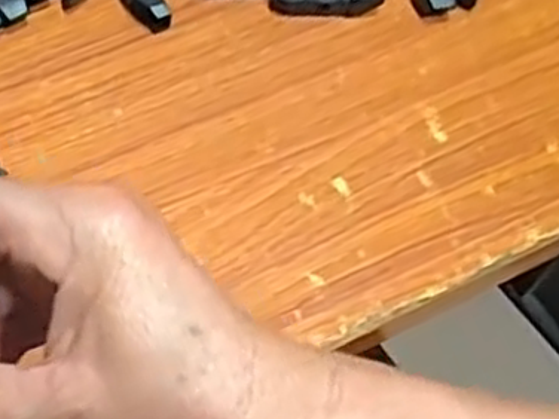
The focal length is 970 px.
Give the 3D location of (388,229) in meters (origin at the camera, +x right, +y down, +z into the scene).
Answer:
(0.047, 0.009, 0.445)

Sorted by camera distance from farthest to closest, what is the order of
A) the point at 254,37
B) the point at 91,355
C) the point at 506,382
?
the point at 506,382 → the point at 254,37 → the point at 91,355

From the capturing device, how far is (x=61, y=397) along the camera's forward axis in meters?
0.24

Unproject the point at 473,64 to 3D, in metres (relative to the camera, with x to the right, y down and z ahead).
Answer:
(0.092, -0.071, 0.498)

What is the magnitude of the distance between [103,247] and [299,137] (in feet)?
0.74

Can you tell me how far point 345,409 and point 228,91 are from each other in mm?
231

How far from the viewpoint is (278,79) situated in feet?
1.56

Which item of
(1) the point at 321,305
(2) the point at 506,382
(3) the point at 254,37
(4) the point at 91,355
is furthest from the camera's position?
(2) the point at 506,382

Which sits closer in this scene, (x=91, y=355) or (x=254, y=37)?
(x=91, y=355)

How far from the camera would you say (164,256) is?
9.95 inches

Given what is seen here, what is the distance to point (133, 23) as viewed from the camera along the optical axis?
1.578 ft

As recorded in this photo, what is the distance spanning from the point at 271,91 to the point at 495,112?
0.10 metres

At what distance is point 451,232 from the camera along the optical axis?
1.467ft

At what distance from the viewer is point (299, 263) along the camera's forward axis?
43.0 centimetres

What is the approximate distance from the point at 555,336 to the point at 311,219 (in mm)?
705

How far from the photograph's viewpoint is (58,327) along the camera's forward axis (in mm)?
252

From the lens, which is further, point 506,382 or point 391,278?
point 506,382

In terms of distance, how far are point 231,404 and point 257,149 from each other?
0.715 ft

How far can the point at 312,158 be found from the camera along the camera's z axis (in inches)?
17.98

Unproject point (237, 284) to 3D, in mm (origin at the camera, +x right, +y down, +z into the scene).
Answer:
(-19, 32, 419)

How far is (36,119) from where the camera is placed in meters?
0.44

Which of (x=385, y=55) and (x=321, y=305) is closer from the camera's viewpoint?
(x=321, y=305)
